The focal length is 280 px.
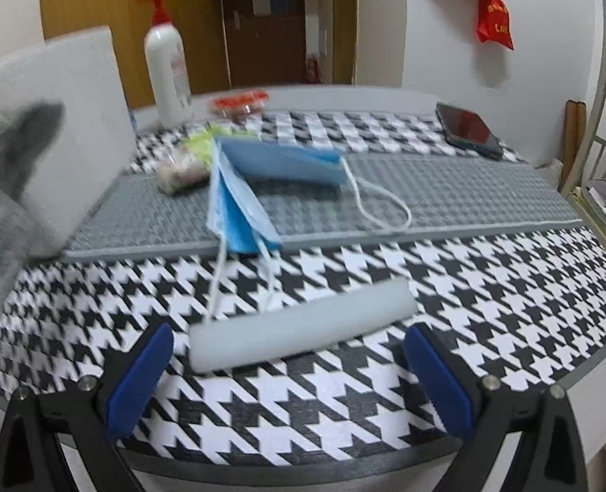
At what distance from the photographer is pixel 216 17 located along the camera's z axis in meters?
2.327

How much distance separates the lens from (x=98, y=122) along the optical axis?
187 mm

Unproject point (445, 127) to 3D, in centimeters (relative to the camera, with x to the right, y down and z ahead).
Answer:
(18.3, -14.9, 29.7)

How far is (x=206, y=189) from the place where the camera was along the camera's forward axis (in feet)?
0.702

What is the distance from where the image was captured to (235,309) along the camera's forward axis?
13.7 cm

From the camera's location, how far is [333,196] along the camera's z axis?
0.667 feet

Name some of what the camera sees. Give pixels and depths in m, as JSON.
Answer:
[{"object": "pale foam roll", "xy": [300, 329], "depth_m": 0.117}, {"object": "foam box", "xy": [74, 115], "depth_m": 0.153}, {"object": "black phone", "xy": [469, 129], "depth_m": 0.300}, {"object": "white pump bottle", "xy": [166, 66], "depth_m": 0.260}, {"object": "table", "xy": [491, 202], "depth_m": 0.203}, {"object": "red snack packet", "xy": [239, 99], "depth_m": 0.325}]

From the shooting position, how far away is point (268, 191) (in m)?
0.208

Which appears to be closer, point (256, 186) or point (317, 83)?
point (256, 186)

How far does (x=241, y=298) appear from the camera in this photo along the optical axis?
14.2cm

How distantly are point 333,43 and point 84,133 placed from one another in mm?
2790

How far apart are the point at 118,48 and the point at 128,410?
61.47 inches

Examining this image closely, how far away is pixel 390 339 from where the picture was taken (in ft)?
0.406

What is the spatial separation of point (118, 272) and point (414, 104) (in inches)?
18.23

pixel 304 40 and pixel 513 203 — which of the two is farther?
pixel 304 40

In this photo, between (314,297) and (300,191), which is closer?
(314,297)

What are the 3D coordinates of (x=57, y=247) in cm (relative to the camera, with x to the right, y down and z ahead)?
(-19.1, 0.1, 15.5)

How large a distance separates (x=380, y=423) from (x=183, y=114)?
1.270ft
